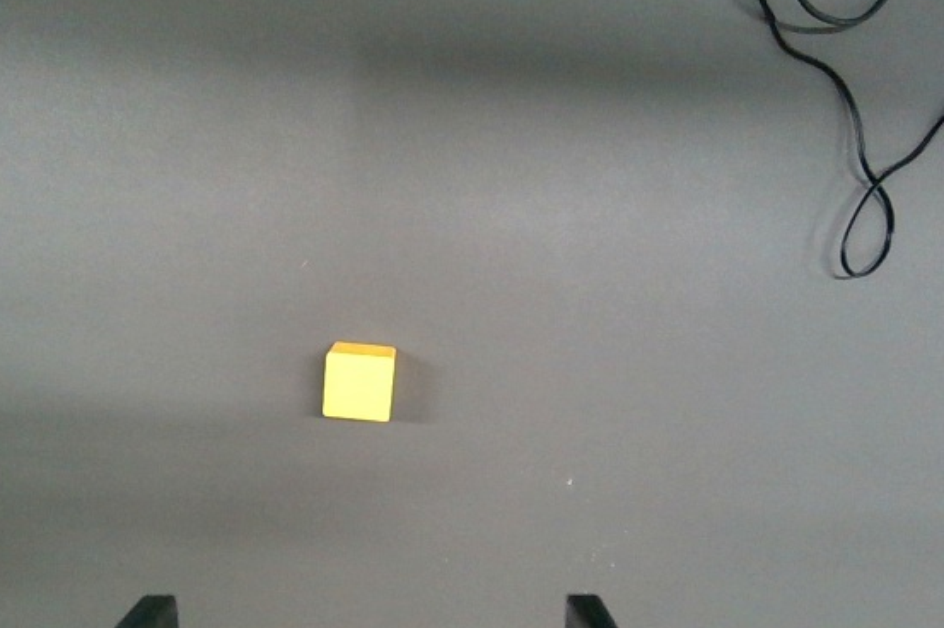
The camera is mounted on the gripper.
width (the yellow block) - 5.1 cm
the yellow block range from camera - 50.0 cm
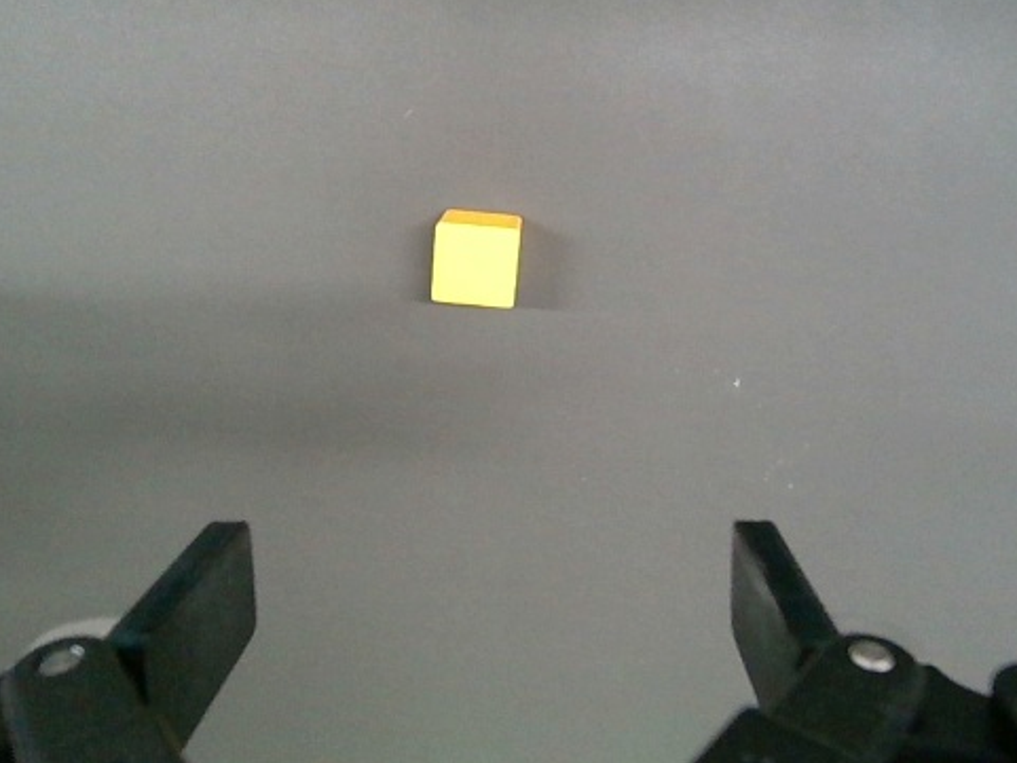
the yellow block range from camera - 50.0 cm
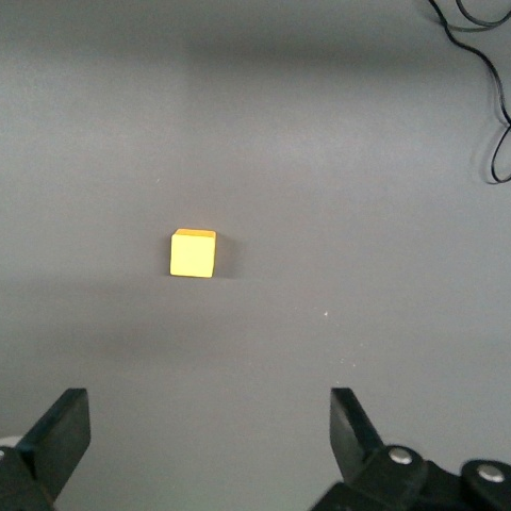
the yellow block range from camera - 49.7 cm
